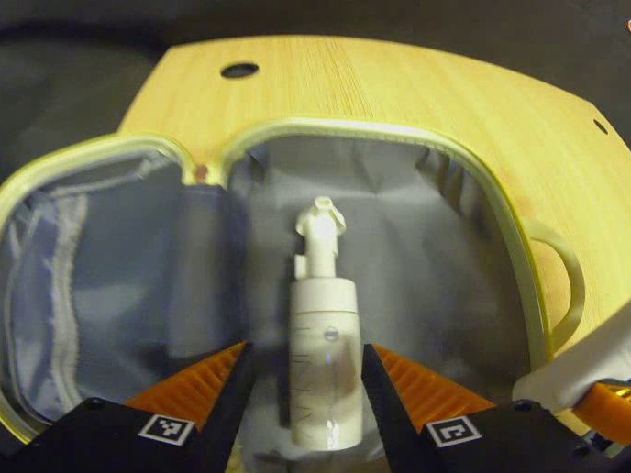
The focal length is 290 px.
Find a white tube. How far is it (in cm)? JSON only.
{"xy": [324, 308], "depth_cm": 16.4}
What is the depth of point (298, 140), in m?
0.23
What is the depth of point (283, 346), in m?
0.19
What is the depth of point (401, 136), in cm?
21.9
